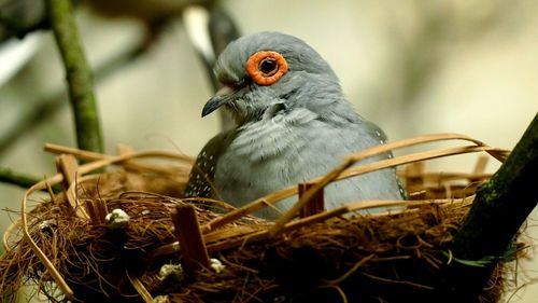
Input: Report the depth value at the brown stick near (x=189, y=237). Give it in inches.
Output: 9.2
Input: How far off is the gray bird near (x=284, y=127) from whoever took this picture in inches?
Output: 11.0
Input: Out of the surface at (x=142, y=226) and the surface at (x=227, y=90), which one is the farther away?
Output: surface at (x=227, y=90)
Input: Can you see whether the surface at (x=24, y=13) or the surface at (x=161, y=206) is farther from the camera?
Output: surface at (x=24, y=13)
